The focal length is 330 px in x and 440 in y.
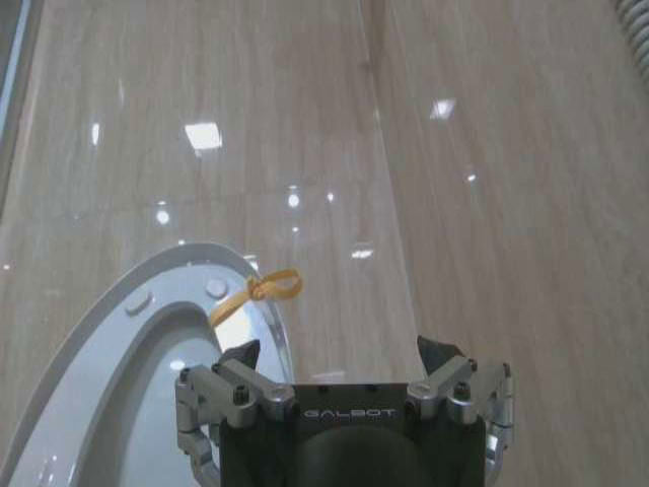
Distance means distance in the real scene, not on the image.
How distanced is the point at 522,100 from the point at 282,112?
2.433 feet

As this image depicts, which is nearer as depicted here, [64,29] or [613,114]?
[613,114]

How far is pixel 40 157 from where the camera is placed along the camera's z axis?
0.90 meters

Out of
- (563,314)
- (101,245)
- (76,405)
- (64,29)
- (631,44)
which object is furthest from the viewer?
(64,29)

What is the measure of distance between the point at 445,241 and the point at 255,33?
0.85 meters

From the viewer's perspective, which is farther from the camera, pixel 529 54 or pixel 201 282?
pixel 201 282

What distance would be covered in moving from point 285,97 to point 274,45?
0.17 m

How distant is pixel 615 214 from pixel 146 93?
111.8 centimetres

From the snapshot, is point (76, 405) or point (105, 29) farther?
point (105, 29)

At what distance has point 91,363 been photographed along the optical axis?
0.48 m

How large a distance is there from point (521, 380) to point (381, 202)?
564 mm

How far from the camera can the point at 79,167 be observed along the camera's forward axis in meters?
0.90

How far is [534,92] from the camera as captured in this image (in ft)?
1.14

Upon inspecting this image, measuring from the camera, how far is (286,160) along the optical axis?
0.94m

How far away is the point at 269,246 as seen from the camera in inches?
33.59

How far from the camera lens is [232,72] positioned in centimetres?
102.1

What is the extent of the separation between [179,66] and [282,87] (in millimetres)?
330

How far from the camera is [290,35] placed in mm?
1079

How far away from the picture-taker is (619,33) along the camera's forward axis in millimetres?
253

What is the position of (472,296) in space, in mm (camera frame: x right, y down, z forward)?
(224, 54, 507)

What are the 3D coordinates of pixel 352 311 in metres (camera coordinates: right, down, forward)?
(0.058, 0.113, 0.803)

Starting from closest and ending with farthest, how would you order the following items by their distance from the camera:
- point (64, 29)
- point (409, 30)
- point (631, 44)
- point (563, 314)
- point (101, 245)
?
point (631, 44)
point (563, 314)
point (409, 30)
point (101, 245)
point (64, 29)

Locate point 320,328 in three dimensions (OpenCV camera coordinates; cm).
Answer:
(-1.8, 14.0, 78.6)
